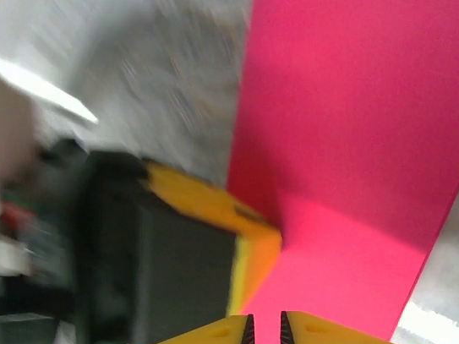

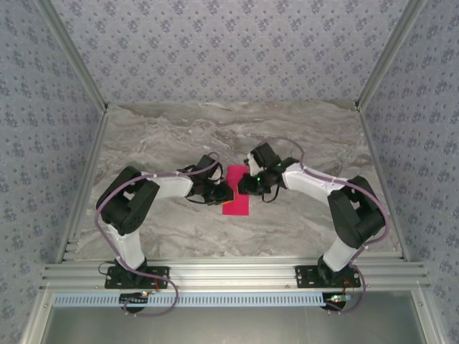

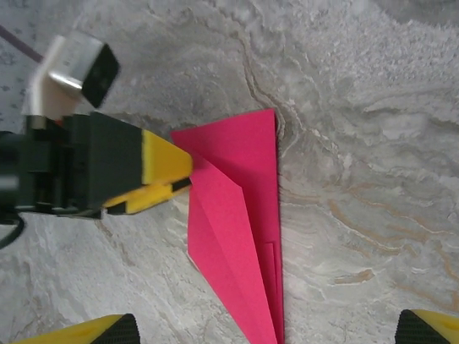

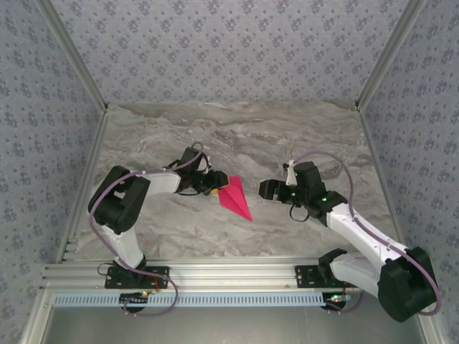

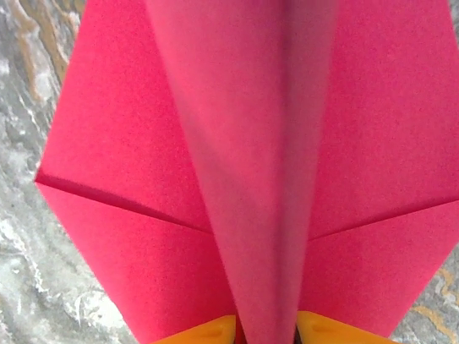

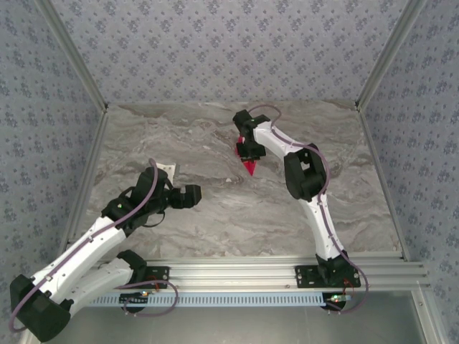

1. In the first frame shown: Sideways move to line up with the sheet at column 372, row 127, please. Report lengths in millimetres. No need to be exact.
right 41
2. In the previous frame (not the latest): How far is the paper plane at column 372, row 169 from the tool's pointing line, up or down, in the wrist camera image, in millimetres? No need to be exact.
up 45
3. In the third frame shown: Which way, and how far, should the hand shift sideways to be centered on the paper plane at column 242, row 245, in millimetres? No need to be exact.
left 16
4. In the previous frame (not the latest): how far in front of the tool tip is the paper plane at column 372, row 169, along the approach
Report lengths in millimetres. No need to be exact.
6
